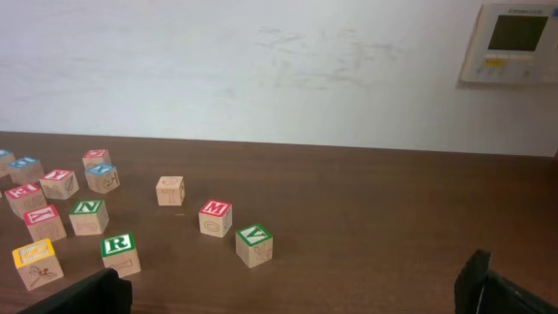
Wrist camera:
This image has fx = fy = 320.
Prompt: Is the block located at (35,260) sitting left or right of the fingertips? Answer in JSON.
Response: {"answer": "left"}

Prompt: Is the cube located at (119,252) left or right of the gripper, and by how much in inches? Answer in JSON. Count left as positive.
Response: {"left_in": 6.1}

Prompt: Looking down the gripper's axis, how far ahead of the tips is the block located at (35,260) in inches? Answer in JSON.
Response: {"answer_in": 6.3}

Prompt: How much distance separates the camera from the cube located at (119,252) in inches? Answer in JSON.
Response: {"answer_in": 12.0}

